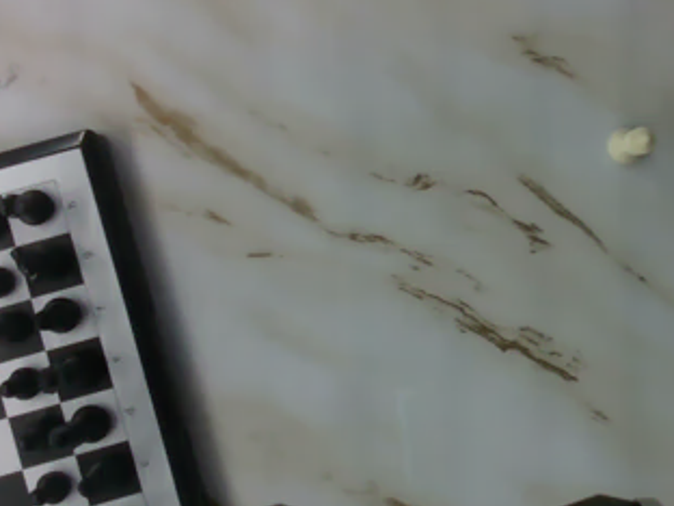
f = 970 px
### distance from camera to the surface at (610, 258)?
Around 417 millimetres.

### How far is the surface at (76, 357) from where the picture was taken?
Looks like 424 millimetres.

### is the surface at (536, 478) closer than 600 millimetres to the camera
yep

### Depth estimate for the surface at (374, 180), please.
Close to 428 millimetres.

### Depth of the surface at (57, 427) from the viewer?
Around 424 millimetres.

### Depth estimate for the surface at (590, 189), please.
Roughly 418 millimetres.

